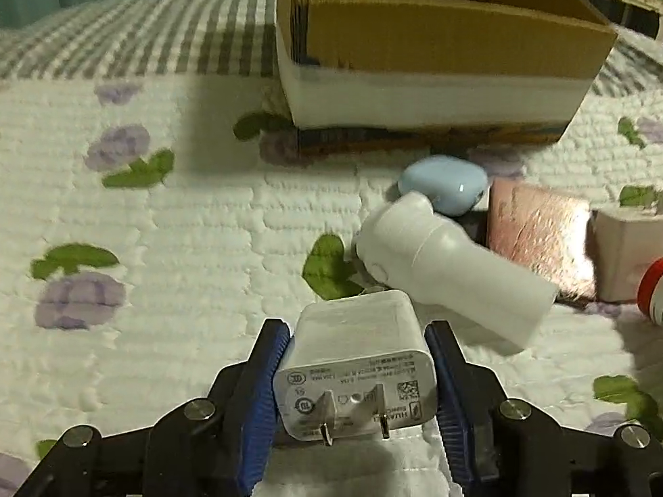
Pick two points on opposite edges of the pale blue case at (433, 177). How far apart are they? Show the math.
Real span ~ 4.7 cm
Edges: (408, 165), (481, 199)
Span in the image = sqrt((481 - 408)**2 + (199 - 165)**2) = 81 px
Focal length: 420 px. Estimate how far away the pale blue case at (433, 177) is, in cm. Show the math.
Depth = focal length * real span / span in the image = 420 * 4.7 / 81 = 24.4 cm
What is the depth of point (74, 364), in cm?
13.9
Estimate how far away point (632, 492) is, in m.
0.05
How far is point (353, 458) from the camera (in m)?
0.12
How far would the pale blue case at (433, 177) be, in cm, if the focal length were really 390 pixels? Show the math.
Depth = focal length * real span / span in the image = 390 * 4.7 / 81 = 22.6 cm
